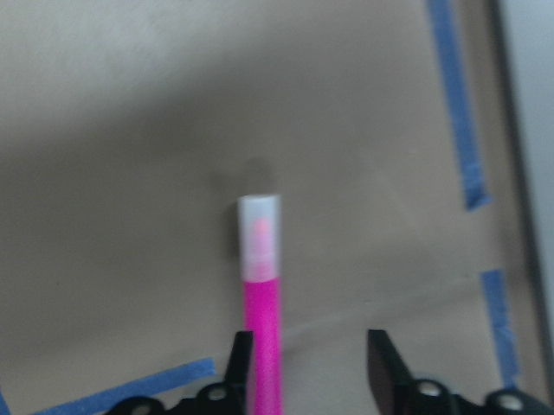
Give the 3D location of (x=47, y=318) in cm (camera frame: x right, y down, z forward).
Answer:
(-10.7, 5.1, 18.5)

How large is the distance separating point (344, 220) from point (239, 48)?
0.088 m

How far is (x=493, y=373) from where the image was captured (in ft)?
0.669

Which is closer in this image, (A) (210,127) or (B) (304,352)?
(A) (210,127)

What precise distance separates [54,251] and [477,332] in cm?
20.5

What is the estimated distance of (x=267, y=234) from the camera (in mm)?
177

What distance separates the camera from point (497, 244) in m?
0.191

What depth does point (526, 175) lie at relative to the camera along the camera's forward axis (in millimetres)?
183

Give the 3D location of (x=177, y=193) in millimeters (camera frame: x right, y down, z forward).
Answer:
(-46, -7, 179)

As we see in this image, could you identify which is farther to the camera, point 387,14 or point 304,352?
point 304,352

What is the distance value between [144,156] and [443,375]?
0.180 m

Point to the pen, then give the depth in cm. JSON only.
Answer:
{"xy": [262, 303], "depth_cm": 18.0}

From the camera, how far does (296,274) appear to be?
0.189 meters

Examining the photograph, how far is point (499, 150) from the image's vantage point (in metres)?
0.182

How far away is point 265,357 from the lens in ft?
0.602

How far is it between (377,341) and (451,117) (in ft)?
0.344

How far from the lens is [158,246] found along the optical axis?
183 mm

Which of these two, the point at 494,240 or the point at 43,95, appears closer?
the point at 43,95
